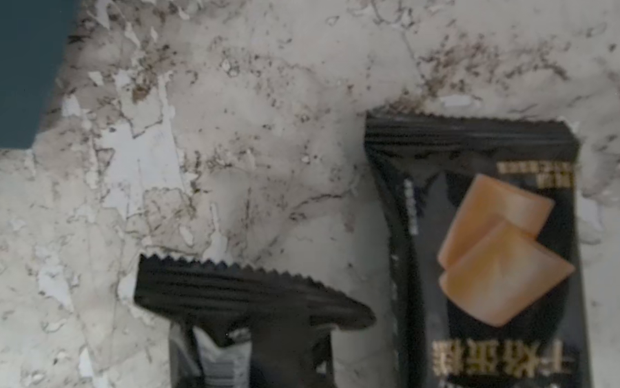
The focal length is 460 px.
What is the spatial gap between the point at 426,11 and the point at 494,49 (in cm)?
2.1

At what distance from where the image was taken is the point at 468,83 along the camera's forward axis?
5.24 inches

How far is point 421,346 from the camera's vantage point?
12.0 cm

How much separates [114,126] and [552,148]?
116 mm

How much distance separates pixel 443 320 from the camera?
120mm

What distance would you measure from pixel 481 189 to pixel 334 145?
0.038 m

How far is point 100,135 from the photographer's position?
12.6 cm

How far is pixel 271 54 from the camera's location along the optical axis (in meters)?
0.129

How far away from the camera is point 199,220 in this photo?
129 mm

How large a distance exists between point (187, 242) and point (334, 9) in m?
0.074

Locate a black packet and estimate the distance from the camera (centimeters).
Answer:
(253,299), 9.7 centimeters

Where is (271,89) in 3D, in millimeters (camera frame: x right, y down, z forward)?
(-12, -28, 129)

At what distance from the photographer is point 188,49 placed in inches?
4.98

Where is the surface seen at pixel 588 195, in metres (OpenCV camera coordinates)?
(0.073, -0.001, 0.137)

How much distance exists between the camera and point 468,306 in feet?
0.393
